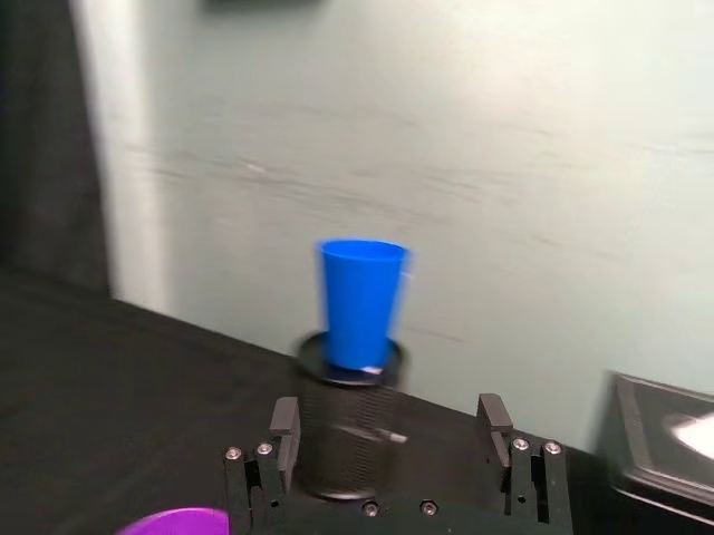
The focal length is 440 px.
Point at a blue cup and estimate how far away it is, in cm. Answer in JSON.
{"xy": [360, 301], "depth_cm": 28.5}
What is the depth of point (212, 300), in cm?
96.0
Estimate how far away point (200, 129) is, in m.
0.87
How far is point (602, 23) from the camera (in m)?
0.52
